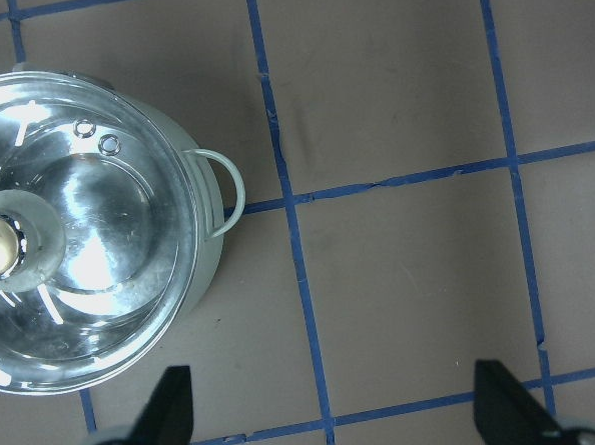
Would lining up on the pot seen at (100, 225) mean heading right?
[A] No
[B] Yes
[A] No

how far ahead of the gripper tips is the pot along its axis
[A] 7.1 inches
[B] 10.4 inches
[B] 10.4 inches

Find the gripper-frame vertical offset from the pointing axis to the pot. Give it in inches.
0.4 inches up

